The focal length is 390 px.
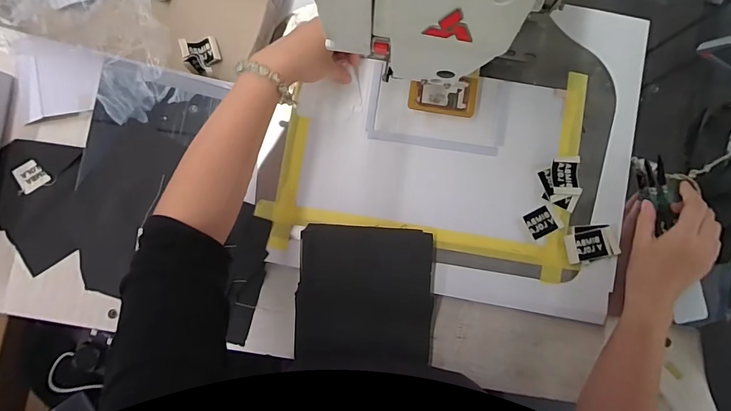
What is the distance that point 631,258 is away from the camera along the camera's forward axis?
1.519 ft

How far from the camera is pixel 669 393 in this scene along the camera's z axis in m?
0.499

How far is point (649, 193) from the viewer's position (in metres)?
0.482

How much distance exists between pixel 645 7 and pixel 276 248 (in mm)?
581

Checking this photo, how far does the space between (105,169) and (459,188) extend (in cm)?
44.0

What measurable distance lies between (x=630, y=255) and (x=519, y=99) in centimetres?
23.2

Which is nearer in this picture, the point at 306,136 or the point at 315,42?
the point at 315,42

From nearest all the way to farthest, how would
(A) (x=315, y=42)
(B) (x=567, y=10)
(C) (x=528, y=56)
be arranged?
(A) (x=315, y=42) → (C) (x=528, y=56) → (B) (x=567, y=10)

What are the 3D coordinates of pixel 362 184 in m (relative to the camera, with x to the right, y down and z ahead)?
(-0.003, -0.026, 0.485)

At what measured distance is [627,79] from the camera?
0.497 metres

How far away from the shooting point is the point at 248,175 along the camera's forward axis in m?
0.382

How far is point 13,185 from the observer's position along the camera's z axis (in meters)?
0.489

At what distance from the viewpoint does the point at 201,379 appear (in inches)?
12.61

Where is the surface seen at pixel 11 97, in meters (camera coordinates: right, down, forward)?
(-0.457, -0.140, 0.502)

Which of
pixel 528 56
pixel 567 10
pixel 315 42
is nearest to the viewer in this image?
pixel 315 42

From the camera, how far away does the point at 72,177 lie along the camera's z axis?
0.486 metres

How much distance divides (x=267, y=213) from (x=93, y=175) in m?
0.219

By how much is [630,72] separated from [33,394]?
108.4cm

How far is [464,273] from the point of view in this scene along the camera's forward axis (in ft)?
1.583

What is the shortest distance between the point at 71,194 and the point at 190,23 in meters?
0.258

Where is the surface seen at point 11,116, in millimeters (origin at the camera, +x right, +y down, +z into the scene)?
(-458, -116, 503)

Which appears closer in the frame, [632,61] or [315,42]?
[315,42]

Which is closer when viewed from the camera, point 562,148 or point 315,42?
point 315,42
